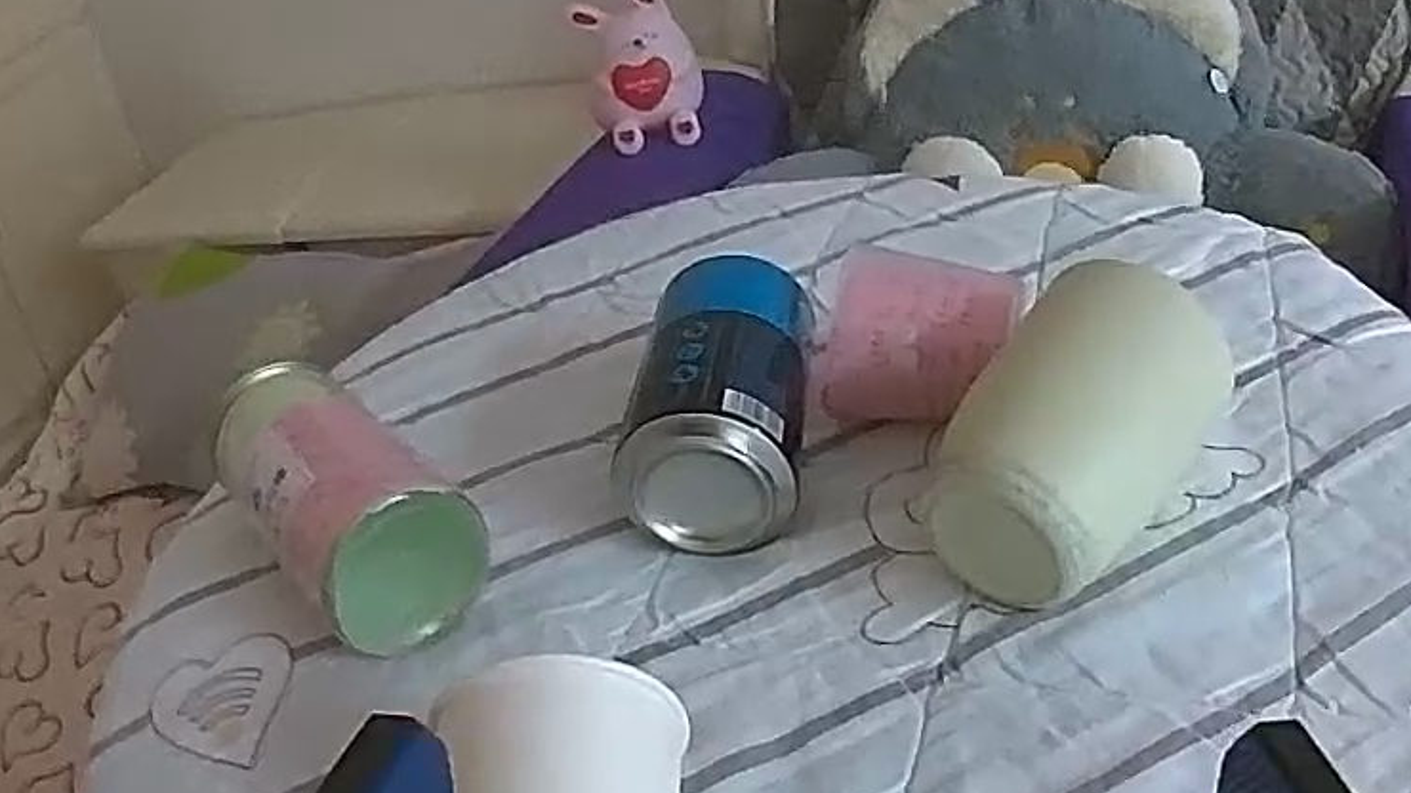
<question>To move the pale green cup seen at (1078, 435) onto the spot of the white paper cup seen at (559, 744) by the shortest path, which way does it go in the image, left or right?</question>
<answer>left</answer>
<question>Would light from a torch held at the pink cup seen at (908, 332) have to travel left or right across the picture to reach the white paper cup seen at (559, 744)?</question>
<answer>left</answer>
